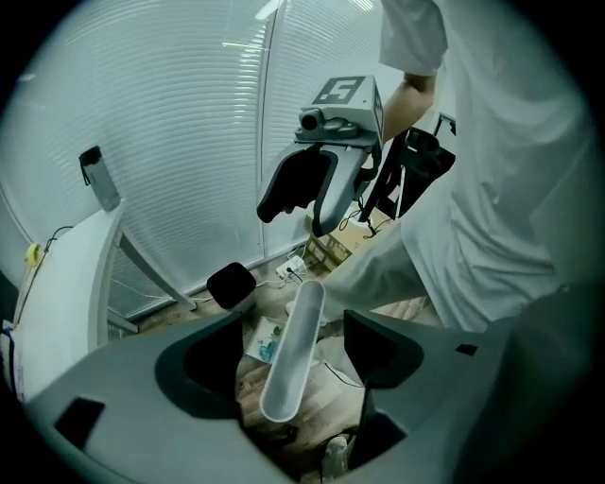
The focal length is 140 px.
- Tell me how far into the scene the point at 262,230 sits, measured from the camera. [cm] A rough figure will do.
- Estimated at 88 cm.
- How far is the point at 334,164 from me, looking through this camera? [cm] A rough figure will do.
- It's 12 cm away.
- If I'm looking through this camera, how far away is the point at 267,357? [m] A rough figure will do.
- Its depth is about 0.67 m.
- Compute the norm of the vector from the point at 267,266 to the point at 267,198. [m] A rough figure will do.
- I get 0.98 m.
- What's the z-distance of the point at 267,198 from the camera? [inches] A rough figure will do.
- Estimated at 6 in.
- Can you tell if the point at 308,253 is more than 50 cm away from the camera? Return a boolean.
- True
